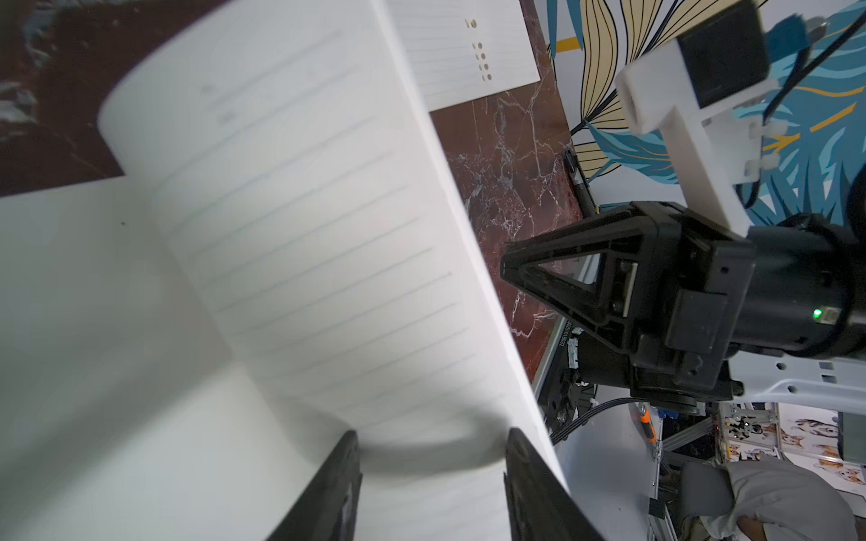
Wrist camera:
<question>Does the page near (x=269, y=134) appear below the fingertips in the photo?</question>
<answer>no</answer>
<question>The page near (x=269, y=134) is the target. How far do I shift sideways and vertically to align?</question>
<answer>left by 1.3 inches / up by 3.3 inches</answer>
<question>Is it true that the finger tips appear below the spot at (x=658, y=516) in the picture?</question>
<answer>no</answer>
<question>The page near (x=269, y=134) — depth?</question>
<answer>around 2.4 inches</answer>
